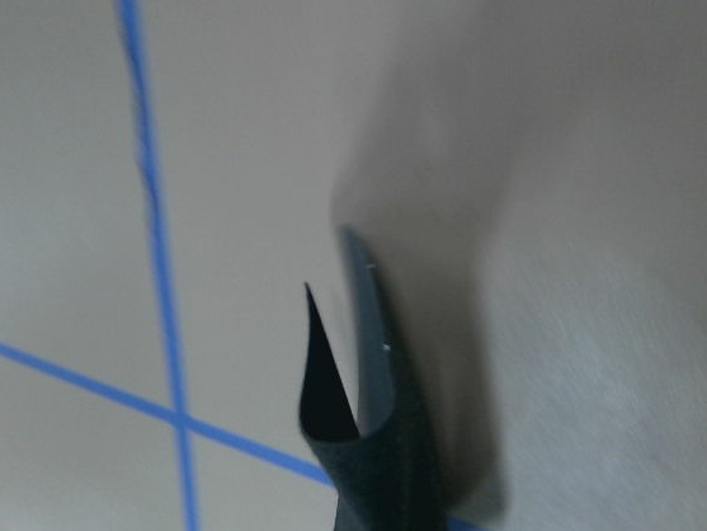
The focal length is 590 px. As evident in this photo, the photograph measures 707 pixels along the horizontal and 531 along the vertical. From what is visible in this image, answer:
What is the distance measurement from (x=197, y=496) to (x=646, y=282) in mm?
267

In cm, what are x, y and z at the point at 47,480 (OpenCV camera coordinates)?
(-21.1, 14.9, 40.1)

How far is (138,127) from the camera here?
0.241m

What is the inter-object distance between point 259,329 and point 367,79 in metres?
0.123

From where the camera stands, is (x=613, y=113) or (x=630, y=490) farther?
(x=630, y=490)

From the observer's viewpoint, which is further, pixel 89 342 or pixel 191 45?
pixel 89 342

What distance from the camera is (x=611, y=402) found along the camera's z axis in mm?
209

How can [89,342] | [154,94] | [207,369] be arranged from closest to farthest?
[154,94] < [207,369] < [89,342]

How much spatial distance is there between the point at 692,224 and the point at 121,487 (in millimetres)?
344

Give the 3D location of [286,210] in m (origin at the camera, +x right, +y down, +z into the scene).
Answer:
(-0.026, -0.022, 0.229)

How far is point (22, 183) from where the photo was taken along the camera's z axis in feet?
0.936

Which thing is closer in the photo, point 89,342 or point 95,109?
point 95,109

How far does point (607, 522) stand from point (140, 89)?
0.821ft

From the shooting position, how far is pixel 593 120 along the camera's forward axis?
6.78 inches

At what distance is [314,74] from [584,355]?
5.31 inches

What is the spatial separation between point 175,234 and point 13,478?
0.288 meters

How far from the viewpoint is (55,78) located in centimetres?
24.8

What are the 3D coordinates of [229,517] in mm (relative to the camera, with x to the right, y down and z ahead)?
(-70, 142, 331)

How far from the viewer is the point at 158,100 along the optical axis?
232 millimetres

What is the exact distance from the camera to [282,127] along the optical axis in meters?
0.214

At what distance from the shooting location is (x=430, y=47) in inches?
7.15

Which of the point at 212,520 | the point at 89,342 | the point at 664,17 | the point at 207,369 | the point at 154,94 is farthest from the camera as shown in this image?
the point at 212,520

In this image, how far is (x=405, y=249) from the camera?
0.707 feet
